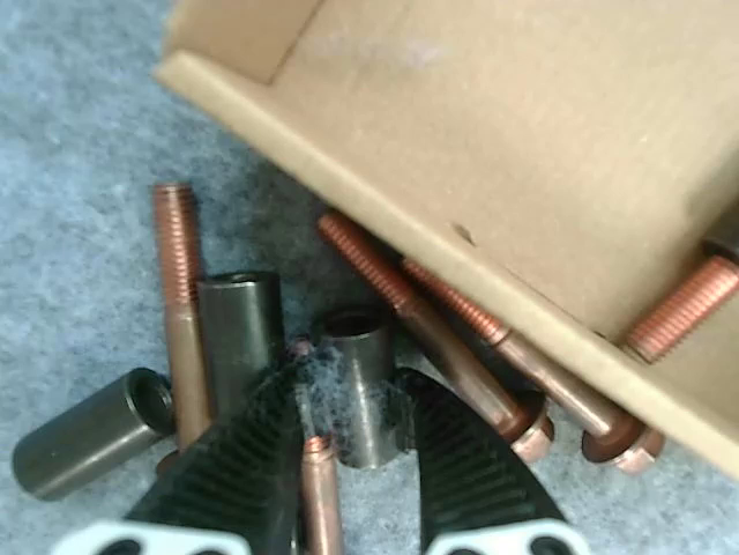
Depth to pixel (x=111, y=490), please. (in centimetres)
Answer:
It's roughly 13.4 cm from the lens.
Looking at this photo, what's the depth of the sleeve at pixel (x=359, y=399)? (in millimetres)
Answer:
Somewhere near 105 mm.
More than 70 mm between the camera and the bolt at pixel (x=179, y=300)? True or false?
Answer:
True
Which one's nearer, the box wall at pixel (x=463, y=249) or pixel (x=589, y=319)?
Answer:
That's the box wall at pixel (x=463, y=249).
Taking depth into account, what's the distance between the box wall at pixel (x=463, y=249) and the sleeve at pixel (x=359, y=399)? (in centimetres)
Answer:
That's roughly 4.8 cm.
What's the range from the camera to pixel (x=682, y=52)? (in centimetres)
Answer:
It's about 11.0 cm away.
